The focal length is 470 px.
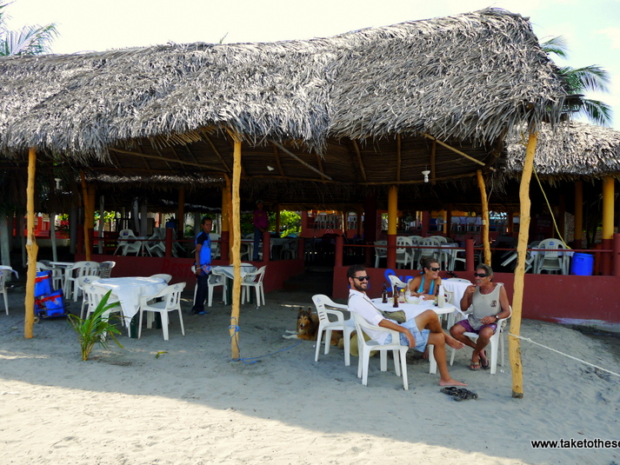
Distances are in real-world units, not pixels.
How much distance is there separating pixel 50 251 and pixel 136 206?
4.88 metres

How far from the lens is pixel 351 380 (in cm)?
456

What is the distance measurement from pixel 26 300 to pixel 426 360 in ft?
16.2

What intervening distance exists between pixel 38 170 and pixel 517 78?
8771mm

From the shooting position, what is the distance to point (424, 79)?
19.1 ft

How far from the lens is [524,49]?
553 centimetres

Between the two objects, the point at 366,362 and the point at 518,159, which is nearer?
the point at 366,362

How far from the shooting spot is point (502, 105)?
4604 mm

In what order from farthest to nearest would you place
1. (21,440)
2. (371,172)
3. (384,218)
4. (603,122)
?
1. (384,218)
2. (603,122)
3. (371,172)
4. (21,440)

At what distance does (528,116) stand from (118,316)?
4.93 m

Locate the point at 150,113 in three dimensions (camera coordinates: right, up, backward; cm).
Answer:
(-183, 136, -539)

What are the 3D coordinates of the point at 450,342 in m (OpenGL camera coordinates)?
(1.41, -1.11, -4.66)

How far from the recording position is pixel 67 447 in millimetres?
3062

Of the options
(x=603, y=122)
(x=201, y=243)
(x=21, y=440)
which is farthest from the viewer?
(x=603, y=122)

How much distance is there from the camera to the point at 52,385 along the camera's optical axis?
4.27 meters

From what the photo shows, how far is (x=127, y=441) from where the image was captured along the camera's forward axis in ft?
10.3

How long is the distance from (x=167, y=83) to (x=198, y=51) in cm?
118

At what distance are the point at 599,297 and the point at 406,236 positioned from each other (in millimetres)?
3917

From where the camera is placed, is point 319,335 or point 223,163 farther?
point 223,163

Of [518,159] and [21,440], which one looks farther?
[518,159]

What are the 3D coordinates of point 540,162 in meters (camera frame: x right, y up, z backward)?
(4.14, 1.27, -8.34)

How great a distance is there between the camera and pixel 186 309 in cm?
790

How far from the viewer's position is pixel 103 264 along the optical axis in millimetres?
8434
